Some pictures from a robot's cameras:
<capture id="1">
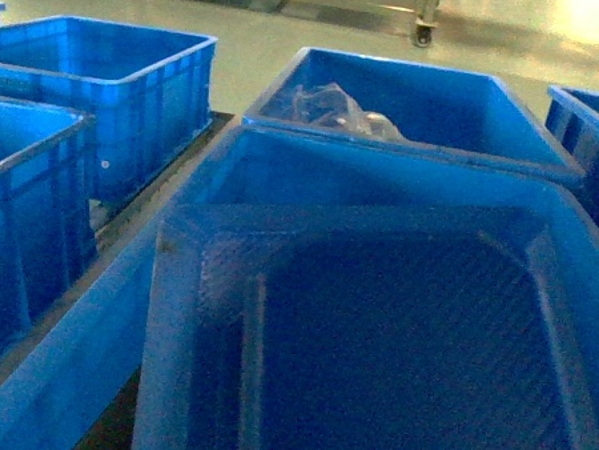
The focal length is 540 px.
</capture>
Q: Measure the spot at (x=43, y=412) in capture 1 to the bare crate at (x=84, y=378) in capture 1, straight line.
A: 3.3 centimeters
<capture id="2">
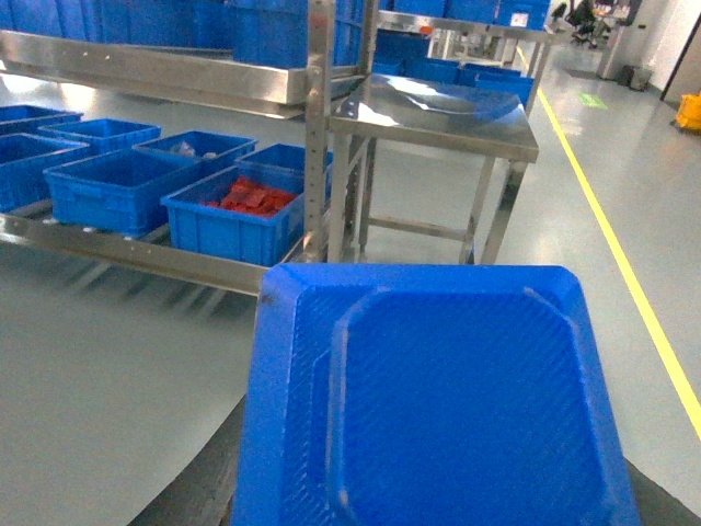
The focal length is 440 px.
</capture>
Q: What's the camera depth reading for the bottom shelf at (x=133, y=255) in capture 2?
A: 135.6 centimeters
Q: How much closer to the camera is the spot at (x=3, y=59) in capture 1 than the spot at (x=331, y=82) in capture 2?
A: 29.4 centimeters
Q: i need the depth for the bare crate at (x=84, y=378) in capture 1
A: 24.7 centimeters
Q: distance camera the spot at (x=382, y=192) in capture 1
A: 54.5 centimeters
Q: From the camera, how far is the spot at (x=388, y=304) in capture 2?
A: 7.0 centimeters
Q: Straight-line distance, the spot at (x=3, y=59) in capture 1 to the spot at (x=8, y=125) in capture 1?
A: 40.3 centimeters
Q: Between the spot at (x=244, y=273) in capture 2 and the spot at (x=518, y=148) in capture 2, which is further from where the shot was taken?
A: the spot at (x=244, y=273) in capture 2
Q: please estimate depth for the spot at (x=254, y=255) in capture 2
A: 129.1 centimeters
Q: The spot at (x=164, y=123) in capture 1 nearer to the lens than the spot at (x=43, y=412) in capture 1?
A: nope
